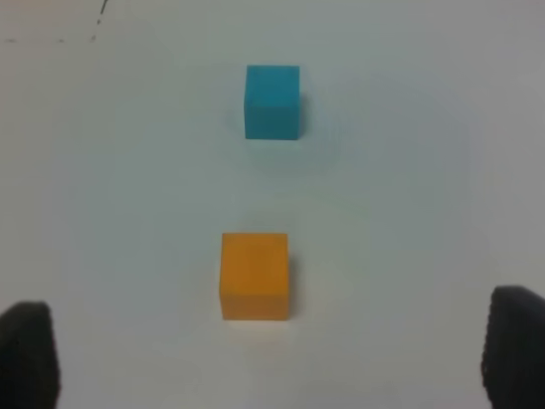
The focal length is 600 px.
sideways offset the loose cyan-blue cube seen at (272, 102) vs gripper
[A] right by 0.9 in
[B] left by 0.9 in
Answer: A
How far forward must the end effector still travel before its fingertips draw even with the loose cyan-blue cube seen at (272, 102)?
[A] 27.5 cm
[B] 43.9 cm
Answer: A
